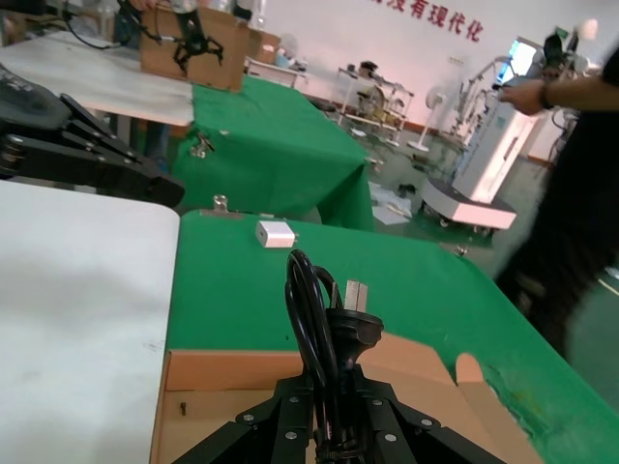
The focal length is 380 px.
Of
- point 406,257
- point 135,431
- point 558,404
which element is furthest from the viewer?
point 406,257

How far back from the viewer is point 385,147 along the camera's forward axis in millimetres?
5181

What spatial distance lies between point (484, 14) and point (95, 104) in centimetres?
619.2

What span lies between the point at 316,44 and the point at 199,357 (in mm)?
5495

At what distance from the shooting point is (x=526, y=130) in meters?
2.817

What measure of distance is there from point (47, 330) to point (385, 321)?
413 mm

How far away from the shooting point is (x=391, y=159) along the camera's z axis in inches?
185.47

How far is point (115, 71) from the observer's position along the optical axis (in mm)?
1347

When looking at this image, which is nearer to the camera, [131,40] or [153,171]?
[153,171]

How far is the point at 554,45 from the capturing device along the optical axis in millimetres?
2721

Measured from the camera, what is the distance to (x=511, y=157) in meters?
2.916

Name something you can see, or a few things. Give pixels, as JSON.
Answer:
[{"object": "cord", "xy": [325, 337]}]

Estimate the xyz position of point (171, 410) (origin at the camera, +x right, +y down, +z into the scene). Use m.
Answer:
(-0.128, 0.160, 0.343)

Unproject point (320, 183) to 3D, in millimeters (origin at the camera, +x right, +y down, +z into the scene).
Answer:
(30, -172, 1272)

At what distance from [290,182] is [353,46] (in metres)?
4.758

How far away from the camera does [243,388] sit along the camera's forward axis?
1.253 feet

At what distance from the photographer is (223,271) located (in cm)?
54.6

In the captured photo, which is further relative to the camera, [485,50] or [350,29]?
[485,50]
